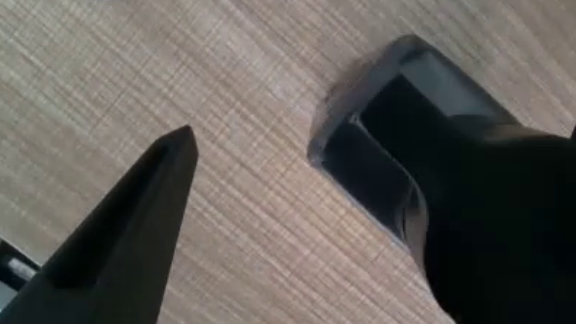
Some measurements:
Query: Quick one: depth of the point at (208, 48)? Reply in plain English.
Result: About 7.5 inches.
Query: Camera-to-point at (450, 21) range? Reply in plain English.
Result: 7.2 inches or so.
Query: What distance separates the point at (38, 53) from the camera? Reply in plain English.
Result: I'd say 7.7 inches.
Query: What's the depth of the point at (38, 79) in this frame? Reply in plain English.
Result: 7.8 inches.
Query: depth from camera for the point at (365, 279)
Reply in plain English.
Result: Its depth is about 7.9 inches.
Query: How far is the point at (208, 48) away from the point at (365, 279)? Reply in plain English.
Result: Roughly 4.5 inches.
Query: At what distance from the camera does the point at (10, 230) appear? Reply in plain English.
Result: Roughly 8.2 inches from the viewpoint.
